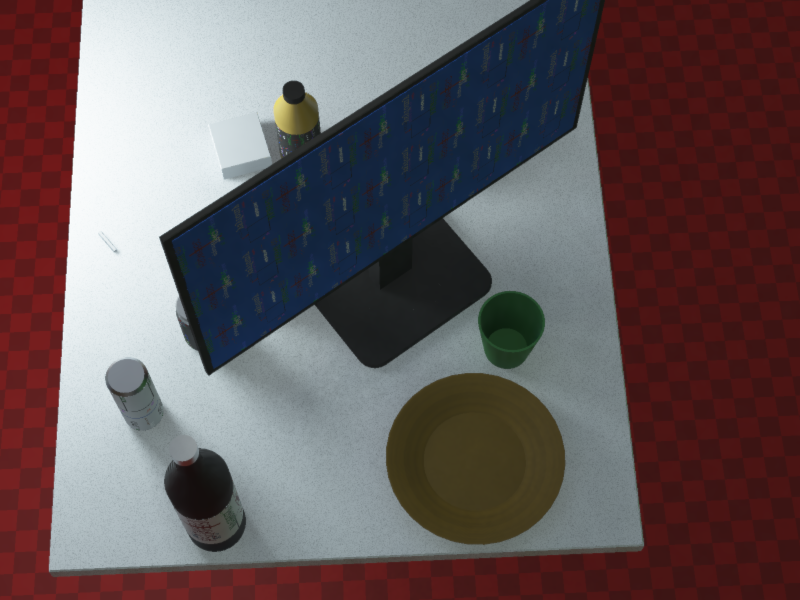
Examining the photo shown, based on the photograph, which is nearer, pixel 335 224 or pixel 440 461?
pixel 335 224

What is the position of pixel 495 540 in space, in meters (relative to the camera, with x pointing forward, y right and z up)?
(1.739, 0.120, -0.302)

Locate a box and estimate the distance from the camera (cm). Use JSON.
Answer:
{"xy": [240, 145], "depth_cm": 196.6}

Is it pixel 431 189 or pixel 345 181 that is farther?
pixel 431 189

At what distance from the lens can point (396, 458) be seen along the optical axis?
5.866ft

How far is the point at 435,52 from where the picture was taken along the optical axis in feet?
6.785

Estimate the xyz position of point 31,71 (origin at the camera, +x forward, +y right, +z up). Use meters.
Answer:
(3.127, -0.831, 0.515)

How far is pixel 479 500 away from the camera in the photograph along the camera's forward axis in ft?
5.837

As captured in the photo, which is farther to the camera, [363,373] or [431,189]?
[363,373]

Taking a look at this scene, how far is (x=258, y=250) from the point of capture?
1537mm

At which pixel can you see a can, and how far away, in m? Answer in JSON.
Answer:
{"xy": [134, 393], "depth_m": 1.703}

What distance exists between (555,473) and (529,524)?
0.077 meters

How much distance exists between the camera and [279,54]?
206.6cm

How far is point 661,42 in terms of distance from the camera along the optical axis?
316.2 cm

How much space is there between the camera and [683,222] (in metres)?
2.971

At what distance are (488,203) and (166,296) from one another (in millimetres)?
468

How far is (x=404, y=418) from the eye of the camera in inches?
71.22

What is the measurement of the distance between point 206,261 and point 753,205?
180.1 centimetres

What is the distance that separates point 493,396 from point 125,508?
0.498 metres
